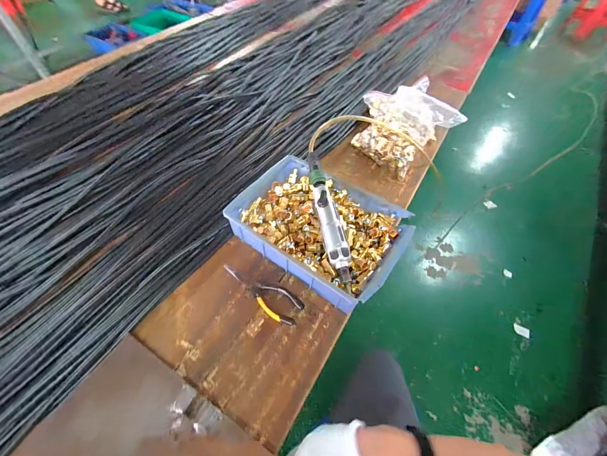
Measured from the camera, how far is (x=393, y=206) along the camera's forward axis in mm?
514

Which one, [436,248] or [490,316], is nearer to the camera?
[490,316]

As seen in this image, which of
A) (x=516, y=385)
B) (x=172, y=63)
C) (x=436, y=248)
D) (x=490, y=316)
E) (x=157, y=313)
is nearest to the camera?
(x=157, y=313)

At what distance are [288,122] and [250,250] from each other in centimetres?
41.5

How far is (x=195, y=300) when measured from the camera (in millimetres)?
476

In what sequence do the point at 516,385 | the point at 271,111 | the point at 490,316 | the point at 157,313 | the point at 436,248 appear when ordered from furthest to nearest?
1. the point at 436,248
2. the point at 490,316
3. the point at 516,385
4. the point at 271,111
5. the point at 157,313

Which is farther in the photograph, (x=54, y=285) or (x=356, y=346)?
(x=356, y=346)

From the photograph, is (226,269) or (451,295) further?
(451,295)

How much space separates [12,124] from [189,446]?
885mm

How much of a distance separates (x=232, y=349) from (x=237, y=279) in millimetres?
120

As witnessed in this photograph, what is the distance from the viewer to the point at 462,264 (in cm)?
140.3

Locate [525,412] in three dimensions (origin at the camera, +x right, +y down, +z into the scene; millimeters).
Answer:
(870, 722, 1048)

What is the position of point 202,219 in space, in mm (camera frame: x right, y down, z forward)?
(-211, -18, 561)

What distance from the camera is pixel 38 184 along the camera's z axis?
23.37 inches

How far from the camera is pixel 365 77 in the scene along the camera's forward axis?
91.8 centimetres

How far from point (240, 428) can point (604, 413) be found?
136.5cm

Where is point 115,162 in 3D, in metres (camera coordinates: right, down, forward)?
(-0.444, -0.154, 0.633)

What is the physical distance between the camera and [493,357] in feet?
3.850

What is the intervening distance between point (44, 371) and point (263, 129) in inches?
25.52

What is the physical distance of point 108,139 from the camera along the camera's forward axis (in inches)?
27.09

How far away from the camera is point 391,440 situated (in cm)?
35.7

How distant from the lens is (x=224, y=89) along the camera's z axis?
830mm

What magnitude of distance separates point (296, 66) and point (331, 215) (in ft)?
2.298
